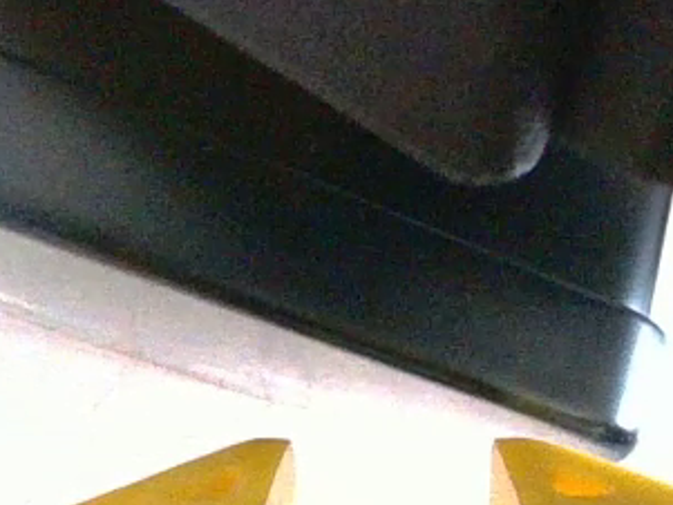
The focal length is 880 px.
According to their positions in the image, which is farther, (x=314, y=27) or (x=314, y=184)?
(x=314, y=184)

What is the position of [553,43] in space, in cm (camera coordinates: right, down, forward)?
(1.2, -1.2, 4.8)

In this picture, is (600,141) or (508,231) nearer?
(600,141)

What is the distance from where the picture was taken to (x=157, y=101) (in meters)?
0.09

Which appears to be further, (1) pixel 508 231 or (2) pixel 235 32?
(1) pixel 508 231

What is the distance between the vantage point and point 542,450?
0.284 feet

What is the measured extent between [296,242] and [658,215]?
47 millimetres

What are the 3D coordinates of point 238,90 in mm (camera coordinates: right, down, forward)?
(-10, -17, 92)

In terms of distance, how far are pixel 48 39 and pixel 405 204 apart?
0.137 feet

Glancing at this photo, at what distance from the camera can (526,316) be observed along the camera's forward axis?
0.10 metres

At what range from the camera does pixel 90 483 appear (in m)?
0.25

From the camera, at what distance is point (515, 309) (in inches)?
3.99

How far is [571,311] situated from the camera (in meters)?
0.10

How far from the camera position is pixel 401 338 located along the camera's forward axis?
9.8 cm

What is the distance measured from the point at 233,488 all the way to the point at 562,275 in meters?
0.05

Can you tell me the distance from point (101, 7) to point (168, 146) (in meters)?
0.02

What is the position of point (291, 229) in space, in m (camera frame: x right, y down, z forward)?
(-0.005, -0.003, 0.093)

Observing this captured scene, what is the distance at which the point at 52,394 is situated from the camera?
0.25m

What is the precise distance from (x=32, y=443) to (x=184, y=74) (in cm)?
18.2

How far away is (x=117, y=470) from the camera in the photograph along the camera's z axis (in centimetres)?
25.2
